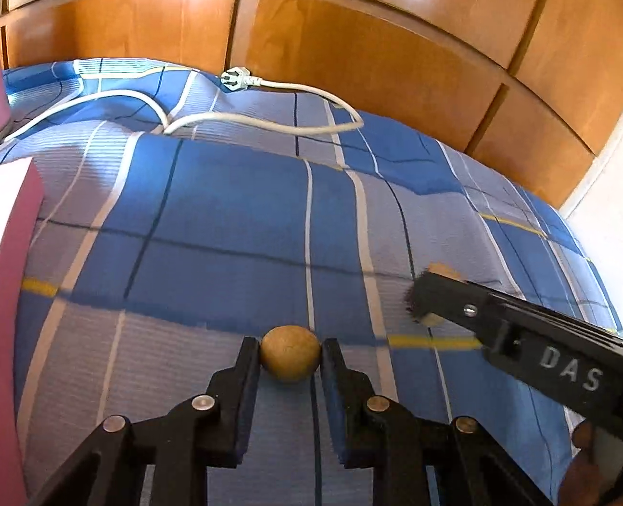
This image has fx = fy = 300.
> Do you think the point at [99, 291] or the point at [439, 203] is closer to the camera?
The point at [99, 291].
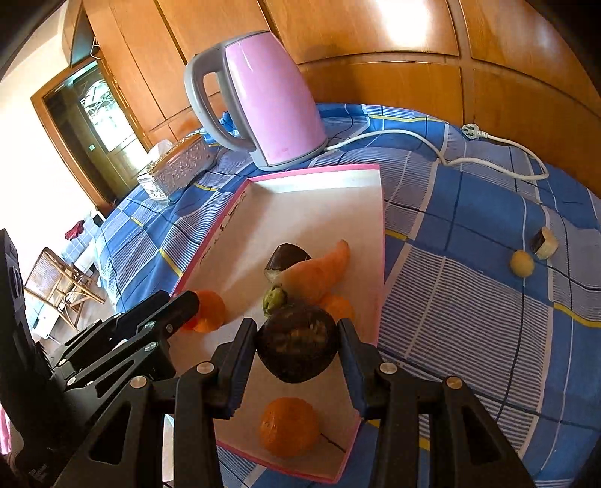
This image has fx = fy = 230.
> Do you think the point at [174, 198] or the point at [311, 288] is closer to the camera?
The point at [311, 288].
